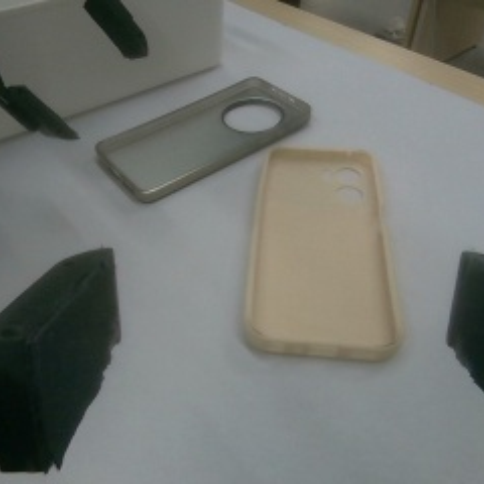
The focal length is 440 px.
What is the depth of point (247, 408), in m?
0.20
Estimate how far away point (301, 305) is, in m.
0.24
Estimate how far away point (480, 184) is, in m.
0.31
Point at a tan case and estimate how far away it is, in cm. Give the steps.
Position in the image: (327, 251)
Edges: (251, 251), (390, 256)
Span in pixels = √((390 - 251)² + (256 - 251)²) = 139 px
Physical span ≈ 8.3 cm
Depth = focal length × physical span / span in pixels = 440 × 8.3 / 139 = 26.3 cm
